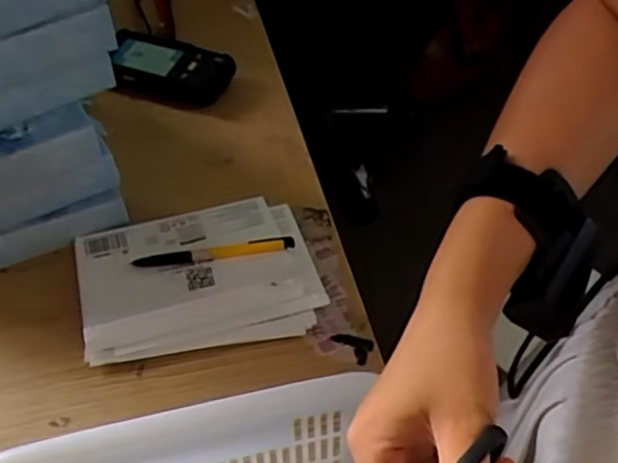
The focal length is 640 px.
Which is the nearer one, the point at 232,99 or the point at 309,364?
the point at 309,364

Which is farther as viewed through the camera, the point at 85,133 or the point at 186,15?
the point at 186,15

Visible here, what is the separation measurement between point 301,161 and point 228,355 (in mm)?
232

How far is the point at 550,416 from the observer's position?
37.4 centimetres

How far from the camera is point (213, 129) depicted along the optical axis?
2.286ft

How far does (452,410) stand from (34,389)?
0.358 metres

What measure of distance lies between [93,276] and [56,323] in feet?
0.159

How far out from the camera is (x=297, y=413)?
0.382m

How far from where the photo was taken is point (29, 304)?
1.793ft

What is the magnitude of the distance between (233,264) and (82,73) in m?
0.201

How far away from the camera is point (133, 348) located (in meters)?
0.504

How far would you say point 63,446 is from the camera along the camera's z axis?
35.7 centimetres

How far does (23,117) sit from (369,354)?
342mm

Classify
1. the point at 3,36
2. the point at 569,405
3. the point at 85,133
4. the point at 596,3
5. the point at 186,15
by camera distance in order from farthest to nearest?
the point at 186,15
the point at 85,133
the point at 3,36
the point at 569,405
the point at 596,3

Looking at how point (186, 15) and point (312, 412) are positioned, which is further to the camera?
point (186, 15)

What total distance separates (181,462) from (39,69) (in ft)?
1.041

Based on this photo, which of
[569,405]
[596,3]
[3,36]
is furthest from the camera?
[3,36]

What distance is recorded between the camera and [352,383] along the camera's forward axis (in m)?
0.388

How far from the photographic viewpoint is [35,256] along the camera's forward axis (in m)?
0.575

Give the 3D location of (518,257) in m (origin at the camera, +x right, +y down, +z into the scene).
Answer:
(0.102, 0.013, 0.312)

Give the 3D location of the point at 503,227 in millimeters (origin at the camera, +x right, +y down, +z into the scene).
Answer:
(93, -2, 305)

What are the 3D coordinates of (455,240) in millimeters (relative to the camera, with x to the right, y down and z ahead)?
(72, 5, 311)

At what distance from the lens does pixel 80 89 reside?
1.742ft
